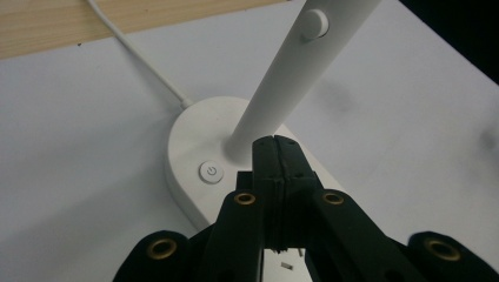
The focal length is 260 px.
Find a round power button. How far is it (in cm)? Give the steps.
Location: (211, 173)
Endpoints: (199, 172), (223, 172)
Size in pixels = 223 - 199 = 24 px
Real size ≈ 1.5 cm
Depth = focal length × real size / size in pixels = 260 × 1.5 / 24 = 16.2 cm
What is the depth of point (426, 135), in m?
0.33
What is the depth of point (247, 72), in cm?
27.1
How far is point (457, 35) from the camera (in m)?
0.60
